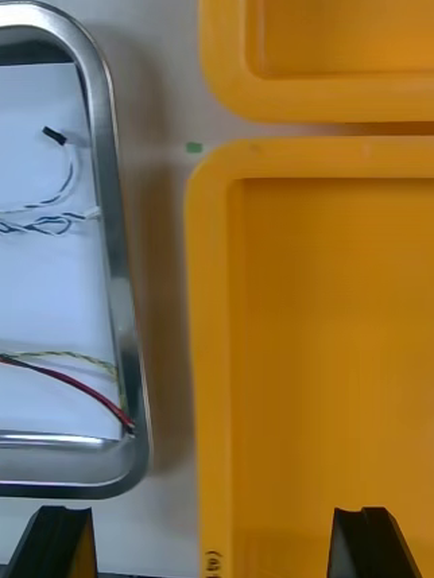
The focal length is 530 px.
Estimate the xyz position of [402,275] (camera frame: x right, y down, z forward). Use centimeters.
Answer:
(9.5, -0.7, 27.4)

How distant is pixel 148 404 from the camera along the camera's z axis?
282 millimetres

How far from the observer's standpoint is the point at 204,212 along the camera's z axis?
0.206 metres

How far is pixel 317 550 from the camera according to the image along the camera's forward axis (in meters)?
0.339

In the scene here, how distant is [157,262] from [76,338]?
66 mm

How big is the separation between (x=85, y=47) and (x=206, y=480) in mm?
200

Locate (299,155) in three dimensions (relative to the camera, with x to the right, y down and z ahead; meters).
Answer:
(0.031, -0.049, 0.195)

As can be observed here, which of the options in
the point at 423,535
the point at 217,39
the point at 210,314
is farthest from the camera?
the point at 423,535

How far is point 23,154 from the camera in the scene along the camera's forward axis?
0.269 m

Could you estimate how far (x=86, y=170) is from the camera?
26.8 centimetres

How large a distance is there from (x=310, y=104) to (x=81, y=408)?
0.222 m

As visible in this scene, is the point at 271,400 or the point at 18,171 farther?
the point at 271,400

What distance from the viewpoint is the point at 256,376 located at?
0.992 ft

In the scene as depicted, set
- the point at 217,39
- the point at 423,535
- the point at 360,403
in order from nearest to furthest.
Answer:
the point at 217,39
the point at 360,403
the point at 423,535

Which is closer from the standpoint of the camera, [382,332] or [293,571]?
[382,332]

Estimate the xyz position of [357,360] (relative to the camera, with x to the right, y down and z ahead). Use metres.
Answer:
(0.077, 0.039, 0.293)

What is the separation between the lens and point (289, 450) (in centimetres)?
31.7

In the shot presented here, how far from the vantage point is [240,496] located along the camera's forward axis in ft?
0.977

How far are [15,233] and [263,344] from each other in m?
0.147

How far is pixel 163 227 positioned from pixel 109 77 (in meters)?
0.082

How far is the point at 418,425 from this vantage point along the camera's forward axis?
11.91 inches

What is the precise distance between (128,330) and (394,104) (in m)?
0.161
